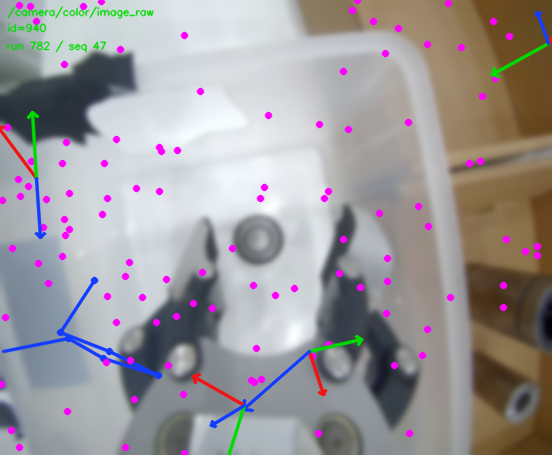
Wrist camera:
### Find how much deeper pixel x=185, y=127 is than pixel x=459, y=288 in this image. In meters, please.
0.036

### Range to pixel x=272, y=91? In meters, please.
0.097

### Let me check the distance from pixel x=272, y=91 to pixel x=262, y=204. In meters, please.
0.090

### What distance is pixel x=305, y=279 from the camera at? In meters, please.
0.173

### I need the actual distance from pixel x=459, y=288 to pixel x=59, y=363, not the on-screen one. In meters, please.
0.290

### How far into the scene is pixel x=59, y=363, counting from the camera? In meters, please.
0.160

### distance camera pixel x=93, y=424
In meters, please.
0.161

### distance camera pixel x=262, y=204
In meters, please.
0.172

